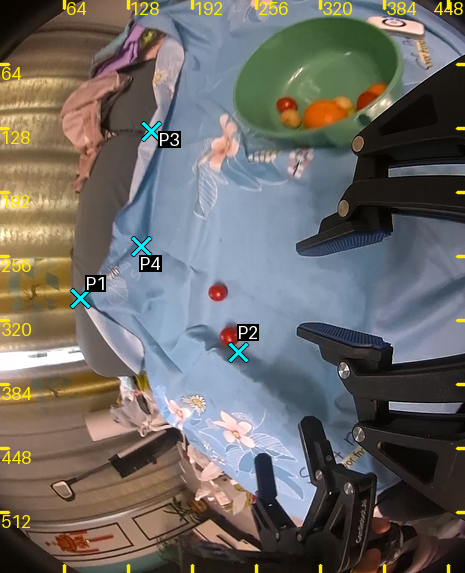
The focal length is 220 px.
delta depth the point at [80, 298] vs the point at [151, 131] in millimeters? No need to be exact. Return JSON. {"result_mm": 86}
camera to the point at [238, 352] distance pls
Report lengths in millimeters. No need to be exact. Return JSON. {"result_mm": 309}
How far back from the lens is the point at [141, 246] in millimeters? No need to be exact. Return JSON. {"result_mm": 540}
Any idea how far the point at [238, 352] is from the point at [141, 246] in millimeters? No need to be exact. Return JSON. {"result_mm": 409}
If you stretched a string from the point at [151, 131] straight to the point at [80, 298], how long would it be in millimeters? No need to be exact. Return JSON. {"result_mm": 505}
